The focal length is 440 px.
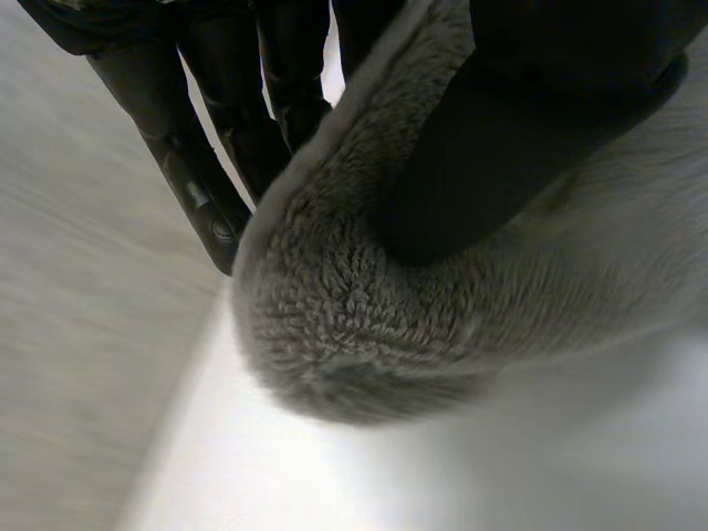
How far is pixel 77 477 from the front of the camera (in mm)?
486

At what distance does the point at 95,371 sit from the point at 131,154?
0.295 m

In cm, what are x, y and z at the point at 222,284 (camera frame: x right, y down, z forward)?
(-19.5, 2.3, 64.1)

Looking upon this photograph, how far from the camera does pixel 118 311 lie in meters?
0.549

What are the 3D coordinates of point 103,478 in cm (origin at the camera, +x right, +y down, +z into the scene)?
(-29.2, 24.3, 50.0)

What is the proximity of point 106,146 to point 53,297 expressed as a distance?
0.701 feet

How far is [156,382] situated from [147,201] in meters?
0.246

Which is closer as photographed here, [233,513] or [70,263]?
[233,513]

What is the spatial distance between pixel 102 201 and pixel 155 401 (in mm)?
268

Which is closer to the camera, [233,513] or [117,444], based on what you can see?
[233,513]

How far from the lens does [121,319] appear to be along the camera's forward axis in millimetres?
547

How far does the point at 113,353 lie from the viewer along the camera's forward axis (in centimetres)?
53.4

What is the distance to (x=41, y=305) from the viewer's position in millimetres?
500

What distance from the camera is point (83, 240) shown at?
1.775ft

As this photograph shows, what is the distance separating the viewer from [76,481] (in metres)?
0.484

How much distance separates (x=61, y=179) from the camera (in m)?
0.541

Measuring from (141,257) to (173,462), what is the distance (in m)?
0.265

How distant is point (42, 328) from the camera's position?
49.6cm

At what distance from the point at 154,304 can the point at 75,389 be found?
0.133m

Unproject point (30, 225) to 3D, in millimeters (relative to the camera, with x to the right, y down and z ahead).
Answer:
(-385, -52, 510)

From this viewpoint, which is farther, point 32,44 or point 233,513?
point 32,44
